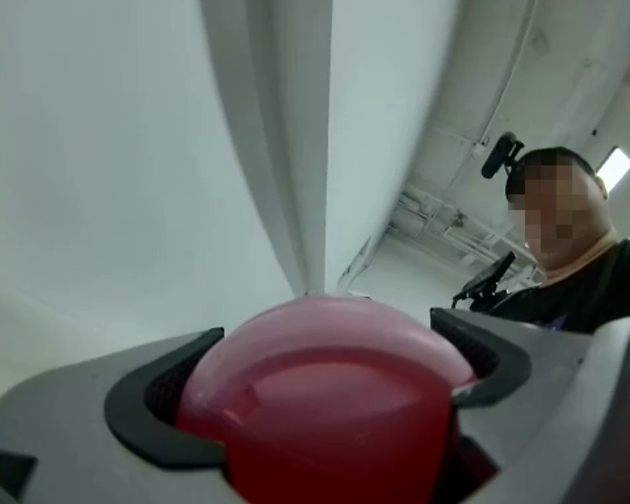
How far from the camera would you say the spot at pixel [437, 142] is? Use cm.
145.5 cm
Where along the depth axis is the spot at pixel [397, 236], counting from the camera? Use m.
2.752 m
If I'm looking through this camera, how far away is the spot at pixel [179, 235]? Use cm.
41.7 cm
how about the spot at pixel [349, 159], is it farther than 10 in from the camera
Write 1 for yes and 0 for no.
1
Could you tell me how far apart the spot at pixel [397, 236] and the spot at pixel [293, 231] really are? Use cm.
227.6 cm
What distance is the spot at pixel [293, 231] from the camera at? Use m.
0.883 m
